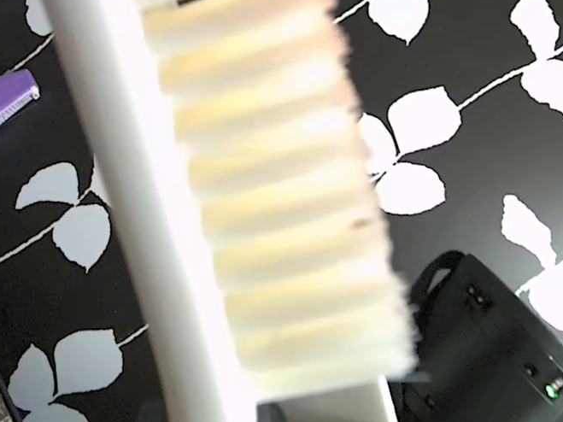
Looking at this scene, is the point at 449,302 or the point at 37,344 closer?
the point at 449,302

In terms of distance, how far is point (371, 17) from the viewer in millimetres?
725

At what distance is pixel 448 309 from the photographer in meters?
0.244

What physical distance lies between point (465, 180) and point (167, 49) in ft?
2.339

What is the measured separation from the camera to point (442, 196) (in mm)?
739

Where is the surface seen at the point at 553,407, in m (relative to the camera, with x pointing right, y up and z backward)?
(0.093, -0.062, -0.229)

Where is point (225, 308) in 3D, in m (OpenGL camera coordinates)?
(-0.008, -0.012, -0.080)

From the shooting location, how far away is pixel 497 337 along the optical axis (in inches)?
9.07

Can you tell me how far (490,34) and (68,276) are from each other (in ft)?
1.987

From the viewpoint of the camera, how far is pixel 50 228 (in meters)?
0.714

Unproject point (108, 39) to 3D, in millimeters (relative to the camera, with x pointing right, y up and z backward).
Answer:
(-20, 19, -63)

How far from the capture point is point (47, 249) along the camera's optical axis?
714 millimetres

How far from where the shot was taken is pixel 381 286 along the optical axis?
0.084m

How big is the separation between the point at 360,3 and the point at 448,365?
57.5 centimetres

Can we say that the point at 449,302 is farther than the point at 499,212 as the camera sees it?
No

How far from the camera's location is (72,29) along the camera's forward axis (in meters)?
0.062

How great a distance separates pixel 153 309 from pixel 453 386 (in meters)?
0.183

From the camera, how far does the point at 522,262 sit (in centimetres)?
75.0

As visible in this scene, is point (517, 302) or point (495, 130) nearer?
point (517, 302)

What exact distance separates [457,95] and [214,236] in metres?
0.714

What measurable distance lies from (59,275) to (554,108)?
649mm
